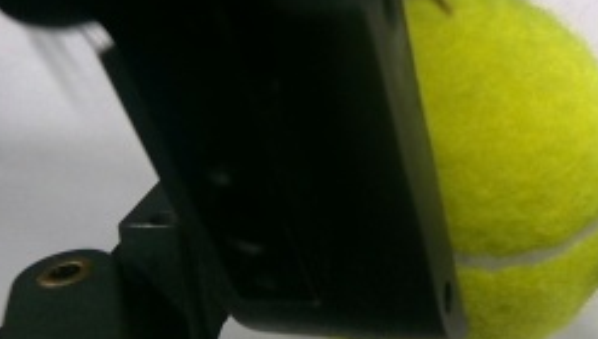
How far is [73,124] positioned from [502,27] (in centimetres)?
21.3

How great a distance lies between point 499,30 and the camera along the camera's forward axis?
57mm

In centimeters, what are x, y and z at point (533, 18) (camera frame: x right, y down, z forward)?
(2.8, -1.8, 5.9)

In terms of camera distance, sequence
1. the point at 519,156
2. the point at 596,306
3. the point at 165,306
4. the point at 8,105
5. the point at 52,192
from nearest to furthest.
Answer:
the point at 519,156 → the point at 165,306 → the point at 596,306 → the point at 52,192 → the point at 8,105

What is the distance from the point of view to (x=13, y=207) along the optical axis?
20.4cm

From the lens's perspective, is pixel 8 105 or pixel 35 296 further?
pixel 8 105

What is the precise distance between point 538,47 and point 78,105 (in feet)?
0.742

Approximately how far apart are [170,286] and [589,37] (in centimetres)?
25.7

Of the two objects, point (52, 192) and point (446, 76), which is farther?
point (52, 192)

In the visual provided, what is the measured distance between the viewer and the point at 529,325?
6.1 centimetres

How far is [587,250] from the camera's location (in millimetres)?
59

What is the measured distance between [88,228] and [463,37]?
16.5 cm

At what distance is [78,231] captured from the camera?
19.2cm

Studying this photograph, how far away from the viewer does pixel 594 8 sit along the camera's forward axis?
269mm

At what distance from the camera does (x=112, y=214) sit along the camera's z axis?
0.641ft

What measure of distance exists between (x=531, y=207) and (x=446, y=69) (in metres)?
0.018

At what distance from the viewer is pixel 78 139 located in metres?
0.228

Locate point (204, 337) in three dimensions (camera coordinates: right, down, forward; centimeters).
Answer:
(-1.3, 2.3, 7.6)

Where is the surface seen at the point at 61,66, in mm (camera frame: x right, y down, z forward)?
(-112, -50, 272)

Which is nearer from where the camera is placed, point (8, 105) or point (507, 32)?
point (507, 32)

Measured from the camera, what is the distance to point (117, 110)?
0.789ft

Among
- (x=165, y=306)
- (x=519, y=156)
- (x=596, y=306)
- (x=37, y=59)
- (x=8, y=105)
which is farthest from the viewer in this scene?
(x=37, y=59)
